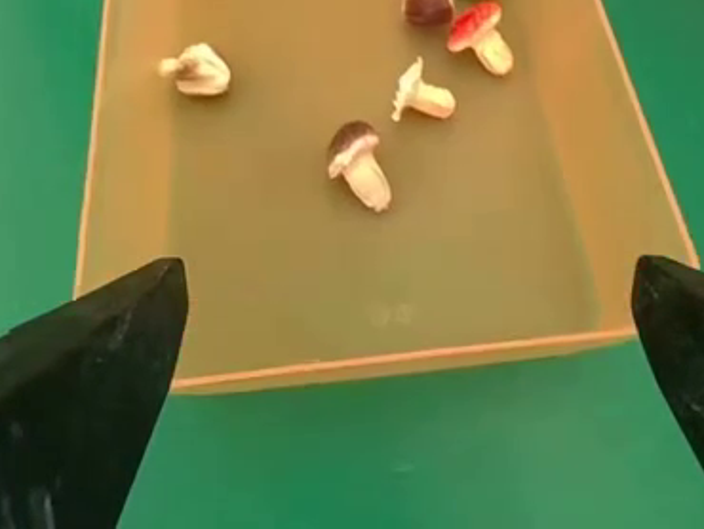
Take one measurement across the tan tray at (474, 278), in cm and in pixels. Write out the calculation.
True size ≈ 18.4 cm
Opposite edges: (94, 117), (642, 117)
Size in pixels = 642 − 94 = 548 px
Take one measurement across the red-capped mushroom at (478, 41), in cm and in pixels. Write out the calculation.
True size ≈ 2.4 cm
Opposite edges: (450, 49), (501, 36)
Size in pixels = √((501 − 450)² + (49 − 36)²) = 53 px
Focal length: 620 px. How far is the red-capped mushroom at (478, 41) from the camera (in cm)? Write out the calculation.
Depth = focal length × true size ÷ size in pixels = 620 × 2.4 ÷ 53 = 28.1 cm
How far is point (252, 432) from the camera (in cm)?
22.8
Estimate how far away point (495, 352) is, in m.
0.19
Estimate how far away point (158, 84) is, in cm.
27.6
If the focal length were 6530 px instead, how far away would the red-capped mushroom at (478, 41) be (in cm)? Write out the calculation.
Depth = focal length × true size ÷ size in pixels = 6530 × 2.4 ÷ 53 = 295.7 cm
